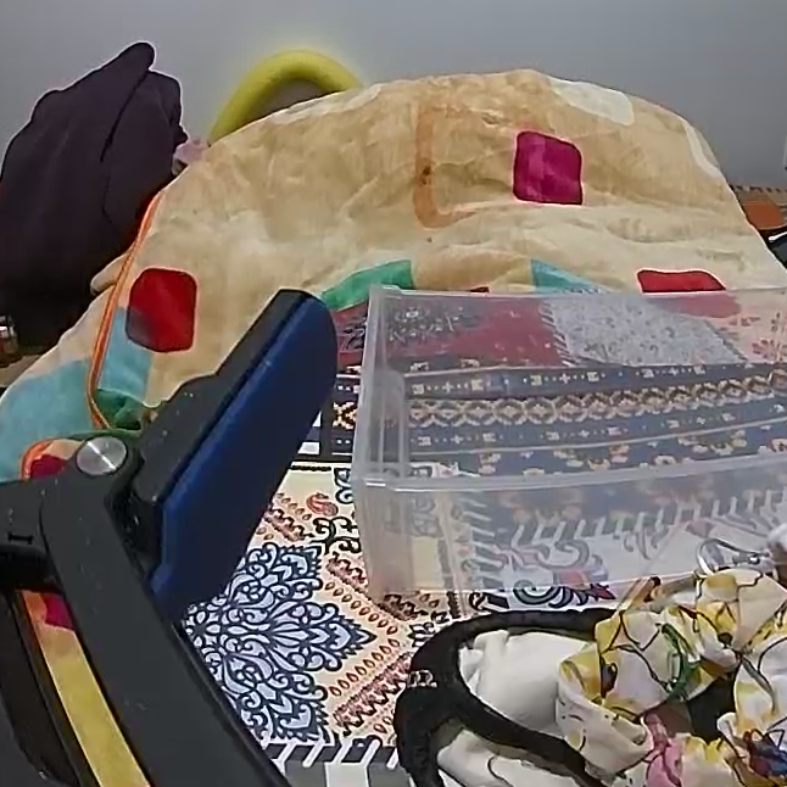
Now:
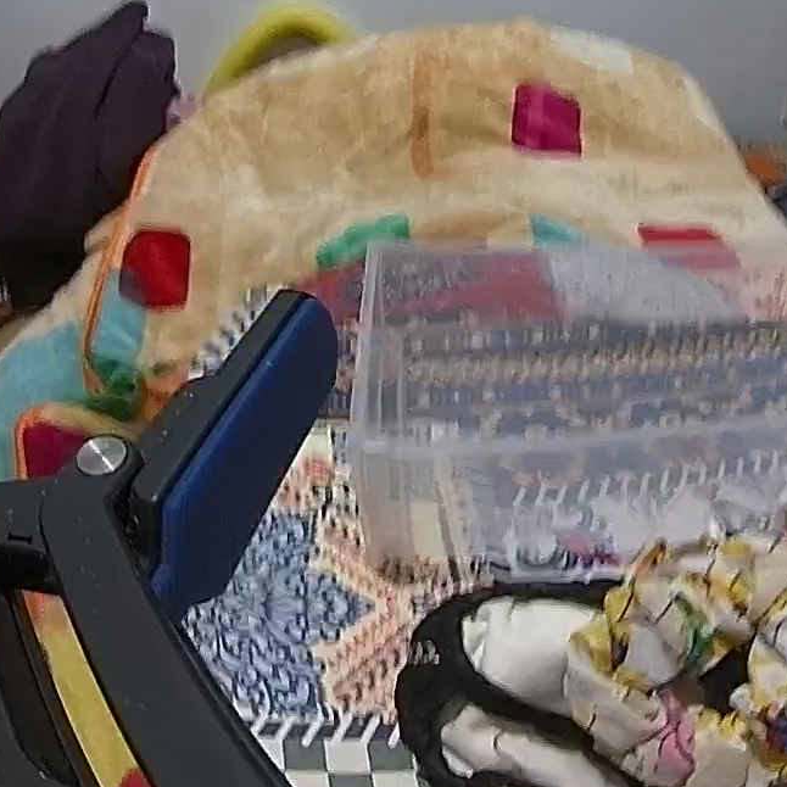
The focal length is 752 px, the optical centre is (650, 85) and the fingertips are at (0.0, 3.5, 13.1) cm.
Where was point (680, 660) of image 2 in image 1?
[667, 687]
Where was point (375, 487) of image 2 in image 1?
[377, 522]
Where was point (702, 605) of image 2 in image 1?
[688, 635]
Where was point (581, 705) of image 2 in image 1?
[572, 729]
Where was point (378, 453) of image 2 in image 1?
[380, 489]
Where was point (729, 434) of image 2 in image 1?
[723, 474]
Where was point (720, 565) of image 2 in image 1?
[706, 597]
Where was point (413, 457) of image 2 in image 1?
[414, 493]
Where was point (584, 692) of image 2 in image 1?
[574, 716]
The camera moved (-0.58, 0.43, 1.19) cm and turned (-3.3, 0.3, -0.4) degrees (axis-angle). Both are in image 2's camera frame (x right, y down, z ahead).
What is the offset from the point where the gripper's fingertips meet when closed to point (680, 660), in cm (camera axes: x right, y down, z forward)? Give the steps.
Same point in image 1: (667, 687)
Lens distortion: too large to triangulate
Estimated depth ≈ 17.3 cm
Right of the camera ≈ 0.9 cm
Down from the camera ≈ 17.0 cm
From the fingertips = (right, down, depth) − fingertips = (0.9, 17.0, 17.3) − (0.0, 3.5, 13.1) = (0.9, 13.5, 4.2) cm
Is that point where the fingertips would close? no
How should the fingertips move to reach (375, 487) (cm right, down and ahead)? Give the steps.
Same point in image 1: (377, 522)
Lens distortion: too large to triangulate
Estimated depth ≈ 23.5 cm
Right of the camera ≈ -10.1 cm
Down from the camera ≈ 14.9 cm
From the fingertips = (right, down, depth) − fingertips = (-10.1, 14.9, 23.5) − (0.0, 3.5, 13.1) = (-10.1, 11.4, 10.4) cm
Is that point where the fingertips would close? no
